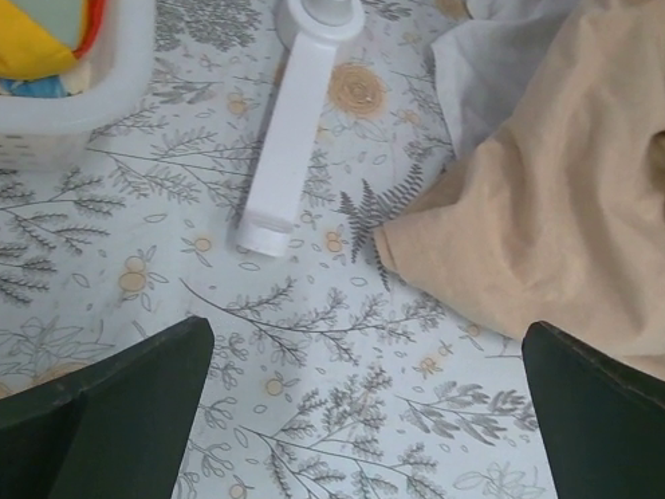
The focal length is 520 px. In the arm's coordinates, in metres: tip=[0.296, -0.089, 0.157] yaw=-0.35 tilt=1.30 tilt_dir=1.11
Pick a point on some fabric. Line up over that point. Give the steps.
Fabric: at (626, 215)
Spot straight below the gripper: (262, 406)
Gap right in the image: about 0.204 m
Gap up in the image: about 0.117 m
Image right, in the arm's axes = (cos(yaw), sin(yaw)) = (cos(-0.35), sin(-0.35)) = (0.939, -0.343)
Image up, in the arm's axes = (-sin(yaw), cos(yaw)) = (0.343, 0.939)
Move = gap right * image right + gap up * image up = 0.204 * (0.939, -0.343) + 0.117 * (0.343, 0.939) = (0.232, 0.040) m
Target = tip + move = (0.296, -0.089) + (0.232, 0.040) = (0.528, -0.049) m
Length of the move = sqrt(0.232^2 + 0.040^2) = 0.235 m
Already lined up (within 0.02 m)? 0.235 >= 0.02, so no
